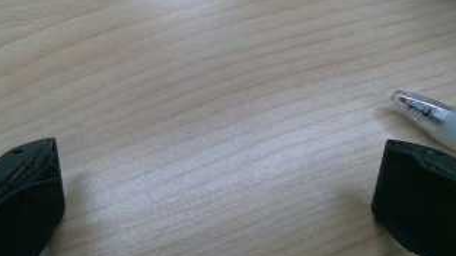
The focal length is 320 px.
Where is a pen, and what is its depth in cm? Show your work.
Location: (452, 120)
Opposite edges: (438, 140), (455, 108)
Apparent size = √((455 - 438)² + (140 - 108)²) = 36 px
Actual size ≈ 1.1 cm
Distance = focal length · actual size / apparent size = 320 · 1.1 / 36 = 9.8 cm
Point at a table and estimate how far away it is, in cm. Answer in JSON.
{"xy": [182, 80], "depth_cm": 11.4}
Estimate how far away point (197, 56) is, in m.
0.119
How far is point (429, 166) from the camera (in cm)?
6.6
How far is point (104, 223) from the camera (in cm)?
9.4
